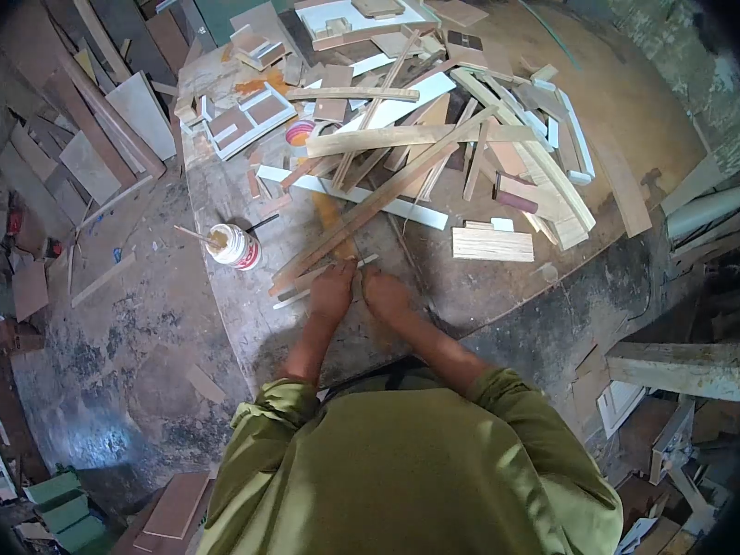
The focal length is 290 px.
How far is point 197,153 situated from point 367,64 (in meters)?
0.53

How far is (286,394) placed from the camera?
34.5 cm

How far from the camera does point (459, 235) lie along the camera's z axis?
54.5cm

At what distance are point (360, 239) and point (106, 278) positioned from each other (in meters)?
2.21

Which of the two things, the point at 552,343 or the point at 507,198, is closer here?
the point at 507,198

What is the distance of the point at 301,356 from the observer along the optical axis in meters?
0.42

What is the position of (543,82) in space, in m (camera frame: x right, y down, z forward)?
(0.555, -0.608, 0.610)

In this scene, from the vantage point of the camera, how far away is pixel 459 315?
0.53 m

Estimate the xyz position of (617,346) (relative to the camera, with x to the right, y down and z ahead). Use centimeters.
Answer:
(173.2, 48.0, 136.1)

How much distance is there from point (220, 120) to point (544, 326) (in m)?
1.83

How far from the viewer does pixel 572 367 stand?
1428mm

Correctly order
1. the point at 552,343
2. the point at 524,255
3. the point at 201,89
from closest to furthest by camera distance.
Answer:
the point at 524,255 → the point at 201,89 → the point at 552,343

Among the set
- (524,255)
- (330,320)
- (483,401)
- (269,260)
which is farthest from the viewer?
(269,260)

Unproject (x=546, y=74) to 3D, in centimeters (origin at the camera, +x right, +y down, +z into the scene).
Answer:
(59.4, -66.5, 61.6)

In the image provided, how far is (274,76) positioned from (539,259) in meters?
0.89

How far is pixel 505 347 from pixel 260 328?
1343 mm

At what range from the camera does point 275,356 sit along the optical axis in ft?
1.90

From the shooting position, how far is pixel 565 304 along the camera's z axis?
1460 millimetres

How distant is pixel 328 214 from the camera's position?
61.5cm

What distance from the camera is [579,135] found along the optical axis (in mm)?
573

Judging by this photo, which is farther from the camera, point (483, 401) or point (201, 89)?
point (201, 89)

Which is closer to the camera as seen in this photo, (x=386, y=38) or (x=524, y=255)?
(x=524, y=255)

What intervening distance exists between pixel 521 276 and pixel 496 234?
0.348 ft
